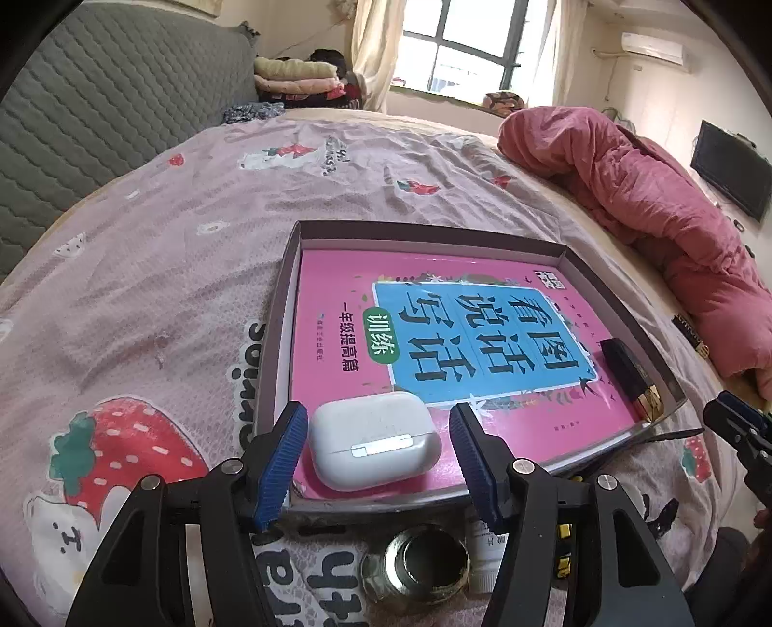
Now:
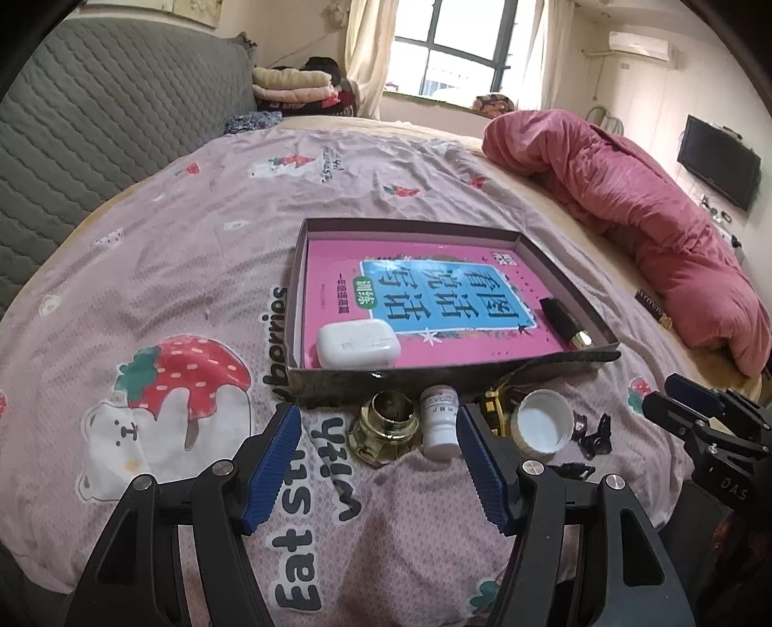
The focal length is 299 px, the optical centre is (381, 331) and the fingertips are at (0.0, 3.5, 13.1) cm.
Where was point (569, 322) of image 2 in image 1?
[637, 374]
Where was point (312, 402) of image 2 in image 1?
[307, 530]
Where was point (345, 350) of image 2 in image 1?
[356, 459]
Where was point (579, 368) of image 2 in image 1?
[644, 433]
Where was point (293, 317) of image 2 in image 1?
[274, 375]
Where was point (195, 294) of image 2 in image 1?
[144, 333]
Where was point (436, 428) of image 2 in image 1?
[491, 567]
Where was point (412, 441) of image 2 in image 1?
[455, 594]
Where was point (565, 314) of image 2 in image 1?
[631, 363]
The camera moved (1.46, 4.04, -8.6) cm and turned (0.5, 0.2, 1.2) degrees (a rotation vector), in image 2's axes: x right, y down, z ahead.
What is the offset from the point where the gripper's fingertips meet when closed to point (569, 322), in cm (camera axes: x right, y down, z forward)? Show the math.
In image 1: (637, 374)
Lens distortion: too large to triangulate
Estimated depth: about 25.4 cm
Right of the camera: about 18.7 cm
Down from the camera: about -0.9 cm
Offset = (right, down, depth) - fingertips = (18.7, -0.9, 25.4) - (0.0, 3.5, 13.1) = (18.7, -4.4, 12.3) cm
If I closed now, would that point be between the fingertips? no
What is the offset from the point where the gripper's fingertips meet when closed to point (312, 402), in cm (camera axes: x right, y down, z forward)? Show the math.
In image 1: (307, 530)
Lens distortion: too large to triangulate
Estimated depth: about 19.0 cm
Right of the camera: about -4.5 cm
Down from the camera: about 4.8 cm
Offset = (right, down, depth) - fingertips = (-4.5, 4.8, 19.0) - (0.0, 3.5, 13.1) = (-4.5, 1.3, 5.9) cm
If I closed now, would that point be between the fingertips? no
